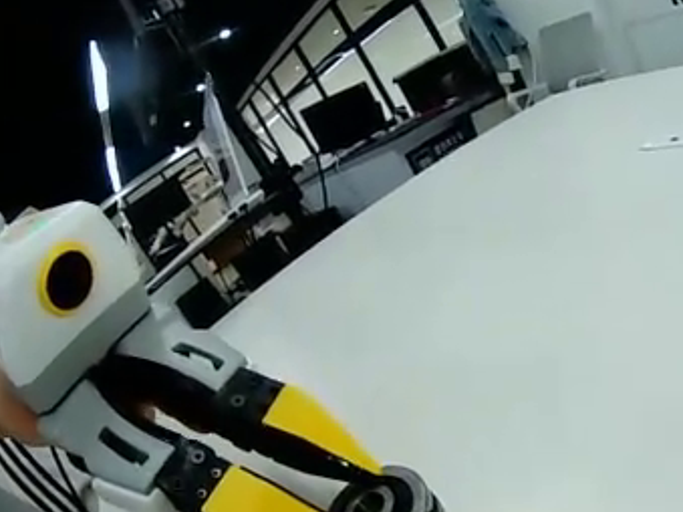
- Tell which is farther away: the held wheel located at x=385, y=500 or the spot at pixel x=526, y=186.
= spot at pixel x=526, y=186
- Is the spot at pixel x=450, y=130 farther from the camera than the spot at pixel x=641, y=381, or is it the other way around?
= spot at pixel x=450, y=130
- Which lies at a shorter distance from the camera: the spot at pixel x=125, y=482 or the spot at pixel x=250, y=105?
= spot at pixel x=125, y=482
- Determine whether the spot at pixel x=671, y=267 or the spot at pixel x=659, y=45 is closer to the camera.
= spot at pixel x=671, y=267
